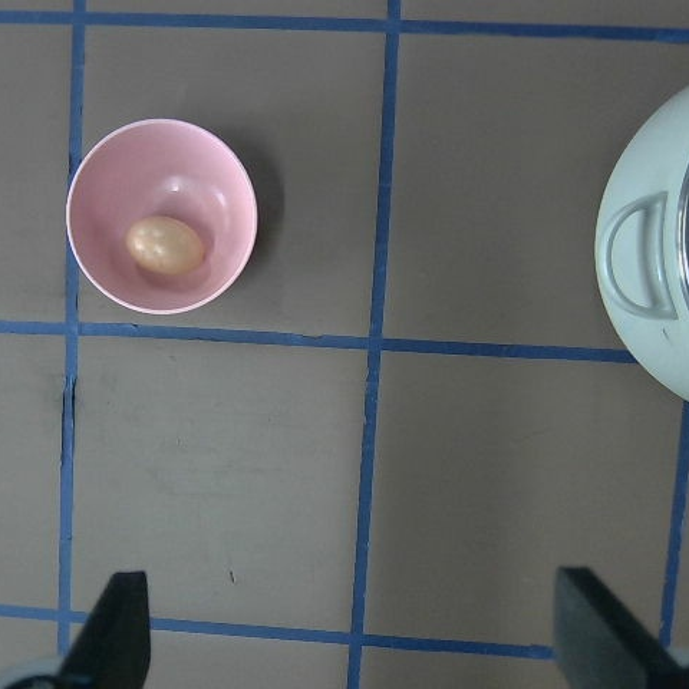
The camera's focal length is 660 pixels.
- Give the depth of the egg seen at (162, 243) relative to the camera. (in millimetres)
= 482
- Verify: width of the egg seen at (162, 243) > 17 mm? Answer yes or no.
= yes
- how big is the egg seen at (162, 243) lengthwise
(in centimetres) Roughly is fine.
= 6
